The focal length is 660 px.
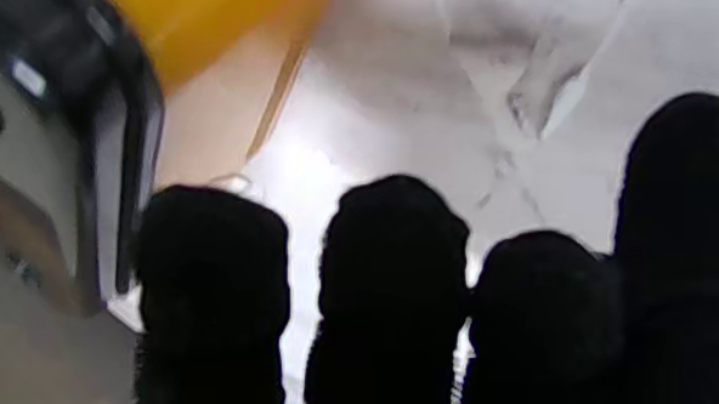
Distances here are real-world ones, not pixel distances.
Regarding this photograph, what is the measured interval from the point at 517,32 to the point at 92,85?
0.256ft

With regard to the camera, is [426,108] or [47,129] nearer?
[47,129]

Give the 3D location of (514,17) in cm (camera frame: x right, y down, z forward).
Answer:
(2.8, -3.3, 12.7)

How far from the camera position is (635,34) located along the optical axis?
117 mm

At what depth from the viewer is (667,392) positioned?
75 mm

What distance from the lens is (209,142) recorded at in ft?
0.44

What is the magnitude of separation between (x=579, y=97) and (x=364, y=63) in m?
0.05

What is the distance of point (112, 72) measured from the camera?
0.296ft

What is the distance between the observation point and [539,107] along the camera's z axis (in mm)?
137

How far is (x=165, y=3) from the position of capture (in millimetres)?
97

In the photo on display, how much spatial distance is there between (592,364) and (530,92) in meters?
0.07

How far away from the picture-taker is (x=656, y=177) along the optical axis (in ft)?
0.28

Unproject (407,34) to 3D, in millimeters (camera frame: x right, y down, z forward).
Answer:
(10, -34, 144)

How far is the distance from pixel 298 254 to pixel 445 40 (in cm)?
11.5

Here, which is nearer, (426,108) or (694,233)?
(694,233)

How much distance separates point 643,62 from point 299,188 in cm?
11.2

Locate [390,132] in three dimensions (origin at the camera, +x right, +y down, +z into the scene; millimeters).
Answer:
(7, -17, 167)

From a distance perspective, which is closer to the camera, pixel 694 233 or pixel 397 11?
pixel 694 233

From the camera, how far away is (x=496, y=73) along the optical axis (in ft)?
0.45

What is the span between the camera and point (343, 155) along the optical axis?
0.18 meters

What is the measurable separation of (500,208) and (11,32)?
0.11 meters
